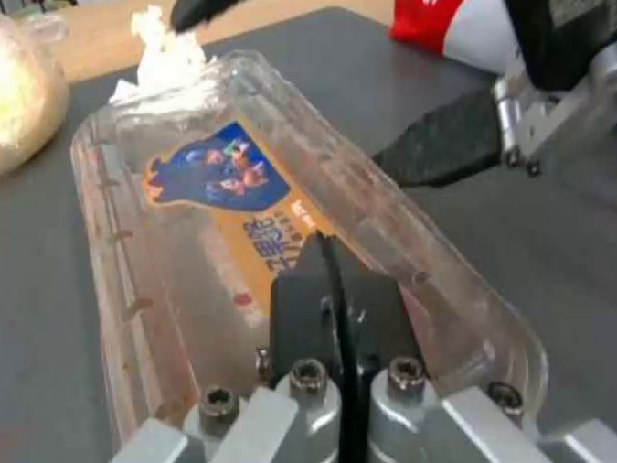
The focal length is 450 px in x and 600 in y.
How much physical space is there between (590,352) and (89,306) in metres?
0.191

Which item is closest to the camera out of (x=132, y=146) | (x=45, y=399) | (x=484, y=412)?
(x=484, y=412)

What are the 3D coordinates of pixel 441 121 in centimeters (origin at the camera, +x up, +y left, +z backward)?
(3.3, -5.3, -18.3)

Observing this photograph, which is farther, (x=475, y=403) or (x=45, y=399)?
(x=45, y=399)

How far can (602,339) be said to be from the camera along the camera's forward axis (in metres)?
0.159

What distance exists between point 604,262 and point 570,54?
0.087m

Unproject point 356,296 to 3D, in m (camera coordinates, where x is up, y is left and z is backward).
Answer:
(-0.013, -0.012, -0.117)

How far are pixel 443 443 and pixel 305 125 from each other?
22.9 cm

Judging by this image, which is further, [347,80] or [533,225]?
[347,80]

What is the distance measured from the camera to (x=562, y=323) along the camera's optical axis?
0.165 metres

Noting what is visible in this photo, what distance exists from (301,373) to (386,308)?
0.098 ft

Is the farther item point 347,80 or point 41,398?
point 347,80

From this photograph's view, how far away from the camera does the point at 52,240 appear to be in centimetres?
21.5

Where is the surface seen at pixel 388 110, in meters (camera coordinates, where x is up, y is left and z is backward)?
(0.058, -0.051, -0.297)

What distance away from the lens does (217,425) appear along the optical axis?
0.085 meters

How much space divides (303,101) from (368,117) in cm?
4.8

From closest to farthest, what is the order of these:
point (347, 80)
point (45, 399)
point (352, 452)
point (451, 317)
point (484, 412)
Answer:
1. point (484, 412)
2. point (352, 452)
3. point (45, 399)
4. point (451, 317)
5. point (347, 80)

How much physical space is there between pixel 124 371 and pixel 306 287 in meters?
0.086

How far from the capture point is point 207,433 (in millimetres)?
85

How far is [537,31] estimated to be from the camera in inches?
4.89

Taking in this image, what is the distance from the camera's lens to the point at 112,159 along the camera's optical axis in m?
0.268

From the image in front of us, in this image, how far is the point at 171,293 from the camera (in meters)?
0.190

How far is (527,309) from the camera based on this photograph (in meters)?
0.170
